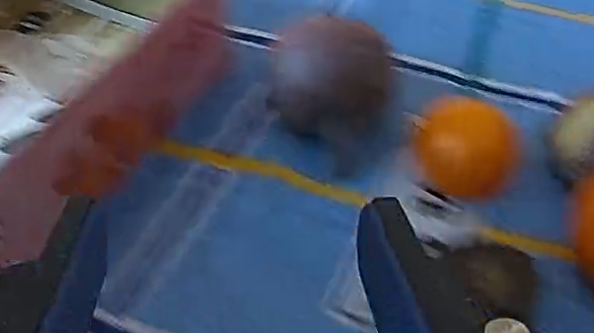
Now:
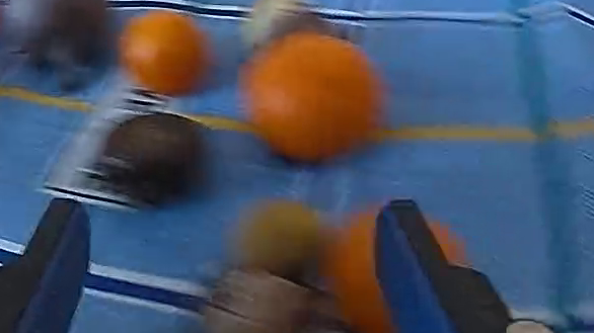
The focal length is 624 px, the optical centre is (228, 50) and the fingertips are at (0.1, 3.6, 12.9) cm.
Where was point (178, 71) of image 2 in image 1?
[486, 174]
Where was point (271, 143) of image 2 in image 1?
[587, 277]
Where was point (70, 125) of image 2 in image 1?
[348, 223]
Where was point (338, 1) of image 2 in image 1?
out of view
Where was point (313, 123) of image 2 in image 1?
out of view
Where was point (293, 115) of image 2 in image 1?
out of view
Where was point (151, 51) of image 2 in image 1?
[460, 147]
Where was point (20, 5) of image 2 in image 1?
[290, 62]
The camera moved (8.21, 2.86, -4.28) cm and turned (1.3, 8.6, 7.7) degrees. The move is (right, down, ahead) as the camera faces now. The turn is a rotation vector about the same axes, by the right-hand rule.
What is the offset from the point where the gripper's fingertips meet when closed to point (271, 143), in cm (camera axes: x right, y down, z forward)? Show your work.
Same point in image 1: (587, 277)
Lens distortion: too large to triangulate
Estimated depth: about 21.2 cm
Right of the camera = (x - centre x) * depth / focal length = (271 - 228) * 21.2 / 624 = 1.5 cm
Down from the camera = (y - centre y) * depth / focal length = (143 - 50) * 21.2 / 624 = 3.2 cm
Offset = (right, down, depth) - fingertips = (1.5, 3.2, 21.2) - (0.1, 3.6, 12.9) = (1.4, -0.4, 8.3) cm
Between the fingers? no
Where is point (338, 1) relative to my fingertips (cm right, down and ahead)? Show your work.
Same point in image 1: out of view, so can't triangulate
Estimated depth: about 30.1 cm
Right of the camera = (x - centre x) * depth / focal length = (338 - 228) * 30.1 / 624 = 5.3 cm
Down from the camera = (y - centre y) * depth / focal length = (1 - 50) * 30.1 / 624 = -2.4 cm
Offset = (right, down, depth) - fingertips = (5.3, -2.4, 30.1) - (0.1, 3.6, 12.9) = (5.2, -6.0, 17.2) cm
Between the fingers? no
